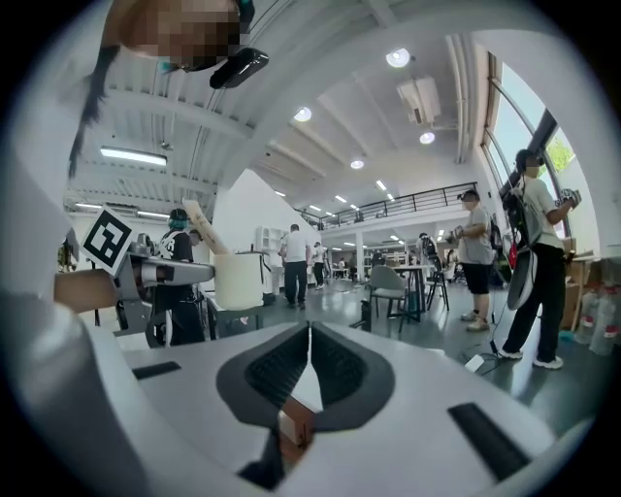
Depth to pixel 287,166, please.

707.3 cm

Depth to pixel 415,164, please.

514.4 cm

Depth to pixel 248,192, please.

379.3 cm

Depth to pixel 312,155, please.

668.0 cm

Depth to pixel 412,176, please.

534.0 cm

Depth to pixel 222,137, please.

161.8 cm

